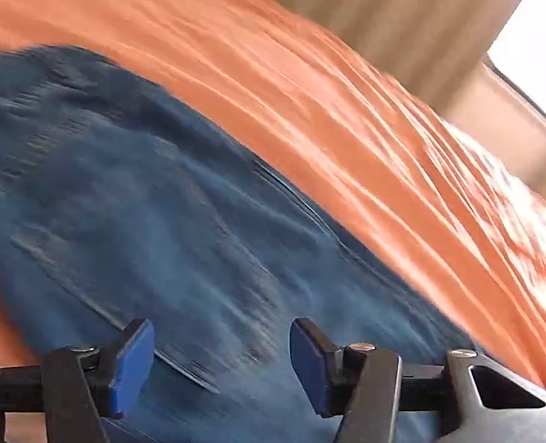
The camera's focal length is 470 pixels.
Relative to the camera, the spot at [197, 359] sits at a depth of 226 millimeters.
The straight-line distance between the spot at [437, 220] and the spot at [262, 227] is 289 millimeters.
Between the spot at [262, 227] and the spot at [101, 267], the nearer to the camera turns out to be the spot at [101, 267].
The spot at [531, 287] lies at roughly 645 millimeters from the camera.
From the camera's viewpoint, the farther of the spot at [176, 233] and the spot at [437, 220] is the spot at [437, 220].
